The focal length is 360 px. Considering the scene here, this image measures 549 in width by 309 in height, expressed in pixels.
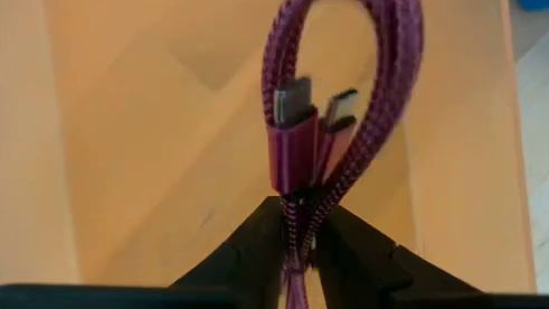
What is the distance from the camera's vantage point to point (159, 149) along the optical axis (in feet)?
0.55

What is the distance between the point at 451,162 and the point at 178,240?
0.436 feet

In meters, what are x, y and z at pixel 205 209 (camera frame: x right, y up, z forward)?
(-0.033, -0.026, 0.170)

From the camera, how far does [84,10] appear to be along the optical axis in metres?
0.16

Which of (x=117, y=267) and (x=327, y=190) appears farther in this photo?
(x=117, y=267)

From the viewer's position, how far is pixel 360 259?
2.67 inches

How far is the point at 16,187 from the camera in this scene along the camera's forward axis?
0.16 m

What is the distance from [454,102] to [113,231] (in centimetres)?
17.0

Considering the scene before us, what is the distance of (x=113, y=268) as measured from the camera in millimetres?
167

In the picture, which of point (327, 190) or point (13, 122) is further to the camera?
point (13, 122)

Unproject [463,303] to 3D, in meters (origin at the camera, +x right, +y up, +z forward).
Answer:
(0.019, -0.015, 0.039)

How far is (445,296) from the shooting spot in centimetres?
4.2

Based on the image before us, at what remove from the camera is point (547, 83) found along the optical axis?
6.82 inches

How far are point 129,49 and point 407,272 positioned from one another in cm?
15.3

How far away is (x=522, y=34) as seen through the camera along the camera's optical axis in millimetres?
172

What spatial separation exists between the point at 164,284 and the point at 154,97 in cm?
8.9

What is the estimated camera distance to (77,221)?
164 mm

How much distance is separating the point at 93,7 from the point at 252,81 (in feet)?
0.27

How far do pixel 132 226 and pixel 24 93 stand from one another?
8.0cm

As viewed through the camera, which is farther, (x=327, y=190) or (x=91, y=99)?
(x=91, y=99)

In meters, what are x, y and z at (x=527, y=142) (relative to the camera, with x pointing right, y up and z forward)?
(0.117, 0.005, 0.174)
